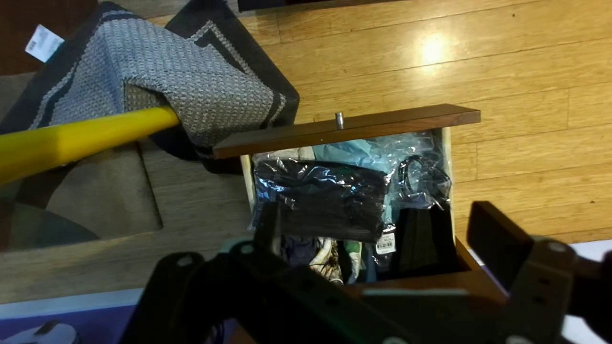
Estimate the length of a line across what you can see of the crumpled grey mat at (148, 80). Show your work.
Actual size ≈ 86.5 cm
Edge pixels: (32, 80), (287, 80)
Apparent size = 287 − 32 = 255 px
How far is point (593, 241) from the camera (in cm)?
123.0
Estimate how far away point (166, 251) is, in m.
1.348
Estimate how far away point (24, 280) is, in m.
1.385
